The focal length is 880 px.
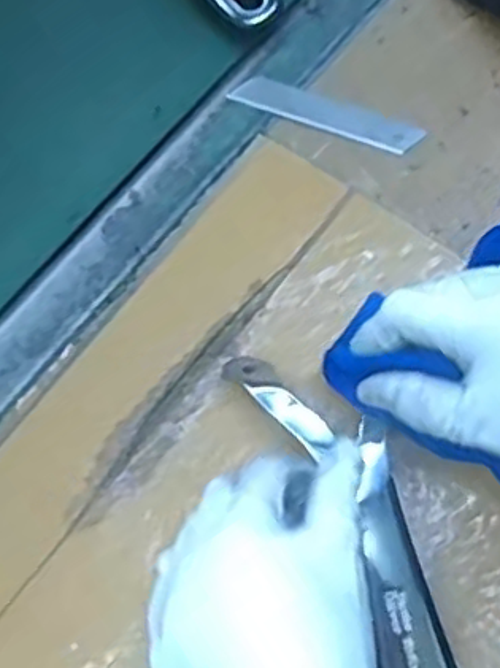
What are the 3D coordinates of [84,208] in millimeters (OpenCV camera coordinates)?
(-86, -66, 463)

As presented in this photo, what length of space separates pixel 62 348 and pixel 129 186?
0.307 ft

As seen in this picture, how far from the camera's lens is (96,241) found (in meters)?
0.452

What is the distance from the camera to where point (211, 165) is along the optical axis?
46.1 cm

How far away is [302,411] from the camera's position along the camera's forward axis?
0.391 meters

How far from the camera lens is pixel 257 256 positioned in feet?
2.208

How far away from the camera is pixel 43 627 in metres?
0.389

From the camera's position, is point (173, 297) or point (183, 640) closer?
point (183, 640)

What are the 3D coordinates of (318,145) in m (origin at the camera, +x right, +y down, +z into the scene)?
(0.036, -0.100, 0.463)

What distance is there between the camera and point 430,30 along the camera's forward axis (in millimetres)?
482

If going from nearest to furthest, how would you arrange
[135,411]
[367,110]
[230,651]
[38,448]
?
[230,651] → [135,411] → [367,110] → [38,448]

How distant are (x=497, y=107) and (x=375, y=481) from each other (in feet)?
0.715

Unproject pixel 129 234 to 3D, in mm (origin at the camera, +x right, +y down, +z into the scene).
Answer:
(-61, -51, 452)

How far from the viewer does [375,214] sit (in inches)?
17.57

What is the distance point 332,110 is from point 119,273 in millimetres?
144

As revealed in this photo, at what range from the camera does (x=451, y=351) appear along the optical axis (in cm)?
34.7

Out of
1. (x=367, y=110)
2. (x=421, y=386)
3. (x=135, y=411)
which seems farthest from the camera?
(x=367, y=110)

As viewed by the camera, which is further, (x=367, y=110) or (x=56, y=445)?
(x=56, y=445)

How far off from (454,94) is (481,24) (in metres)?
0.046

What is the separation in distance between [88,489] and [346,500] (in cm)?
12.6

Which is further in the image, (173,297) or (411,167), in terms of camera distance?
(173,297)

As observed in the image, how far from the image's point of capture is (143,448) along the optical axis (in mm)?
415

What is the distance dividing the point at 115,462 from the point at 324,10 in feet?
0.904
